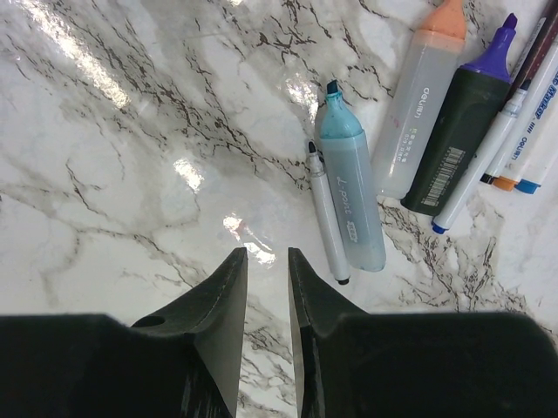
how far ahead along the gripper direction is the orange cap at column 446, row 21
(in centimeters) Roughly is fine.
8 cm
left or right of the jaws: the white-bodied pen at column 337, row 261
Right
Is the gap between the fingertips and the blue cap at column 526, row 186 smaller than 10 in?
Yep
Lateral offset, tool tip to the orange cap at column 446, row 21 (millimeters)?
Right 79 mm
